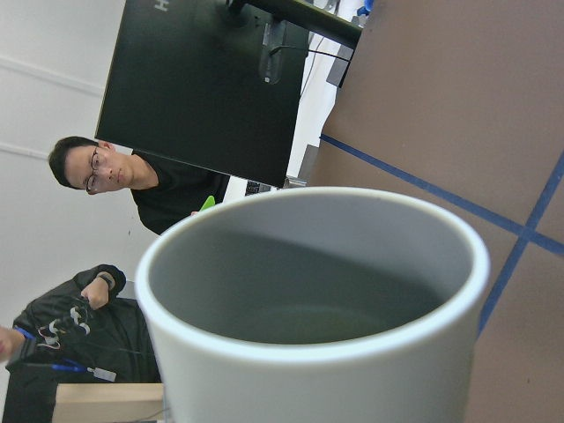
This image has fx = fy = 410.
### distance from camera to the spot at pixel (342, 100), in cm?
That's 67.5 cm.

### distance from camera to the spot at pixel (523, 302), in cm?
That's 35.0 cm.

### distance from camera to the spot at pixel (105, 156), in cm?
That's 138.4 cm.

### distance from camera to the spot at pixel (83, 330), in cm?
That's 158.2 cm.

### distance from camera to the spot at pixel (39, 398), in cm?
That's 133.1 cm.

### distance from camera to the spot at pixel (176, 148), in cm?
That's 64.1 cm.

